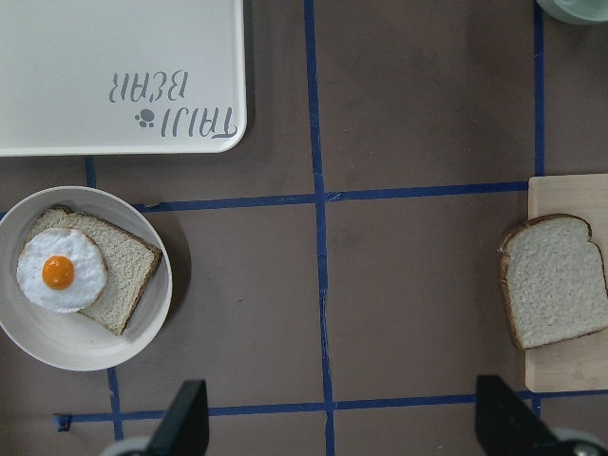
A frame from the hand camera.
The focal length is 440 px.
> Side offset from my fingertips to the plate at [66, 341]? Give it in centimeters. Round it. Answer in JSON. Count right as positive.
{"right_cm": -28}
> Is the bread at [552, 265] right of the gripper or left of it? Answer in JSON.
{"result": "right"}
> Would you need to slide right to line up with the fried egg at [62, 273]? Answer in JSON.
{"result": false}
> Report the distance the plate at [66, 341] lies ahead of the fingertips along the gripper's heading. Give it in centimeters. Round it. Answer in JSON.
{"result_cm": 32}
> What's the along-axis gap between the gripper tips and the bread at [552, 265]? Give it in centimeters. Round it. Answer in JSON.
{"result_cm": 30}
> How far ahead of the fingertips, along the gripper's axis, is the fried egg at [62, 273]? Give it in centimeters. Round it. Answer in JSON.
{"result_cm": 29}
